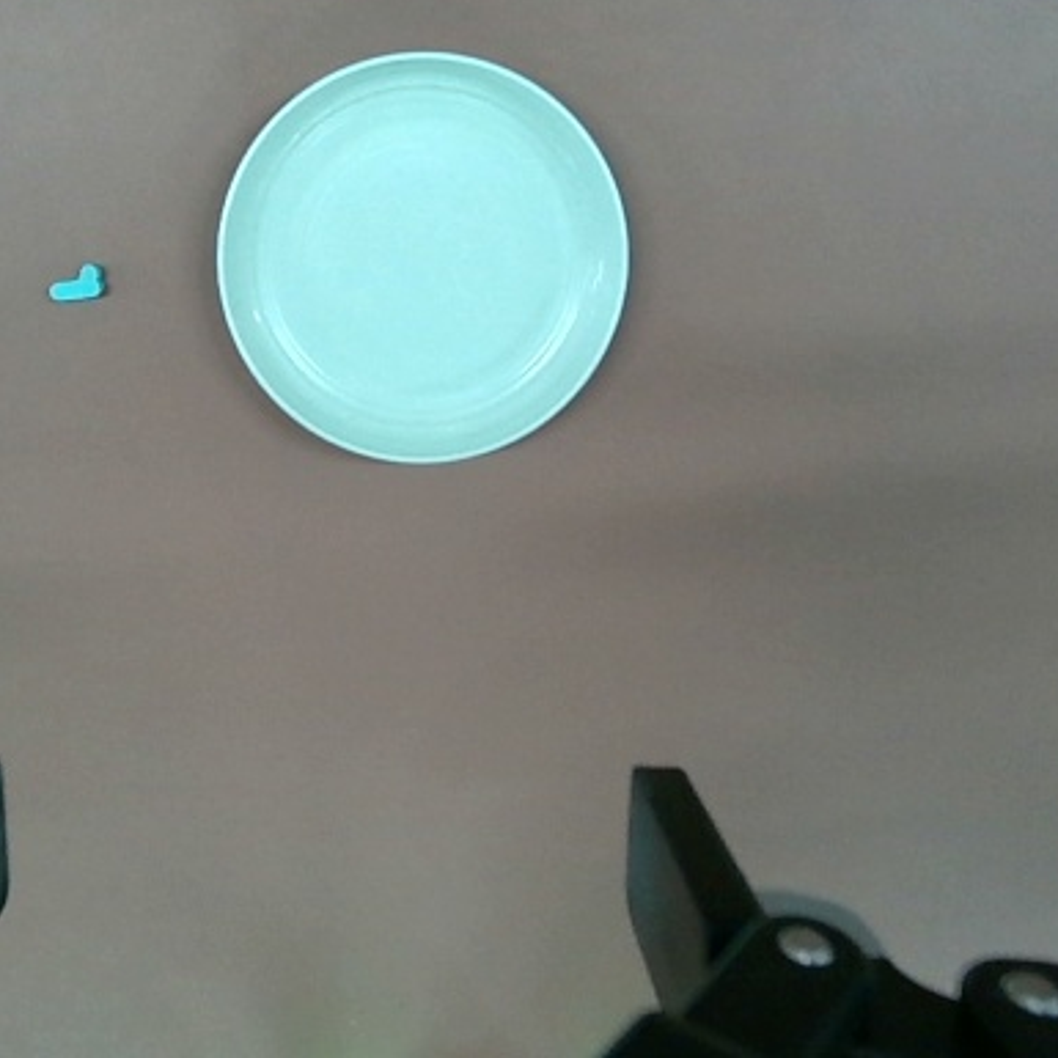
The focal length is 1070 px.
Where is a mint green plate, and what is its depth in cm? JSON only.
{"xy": [424, 232], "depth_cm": 53.1}
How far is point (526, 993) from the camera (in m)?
0.630
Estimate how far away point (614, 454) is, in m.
0.558
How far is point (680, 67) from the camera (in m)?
0.516
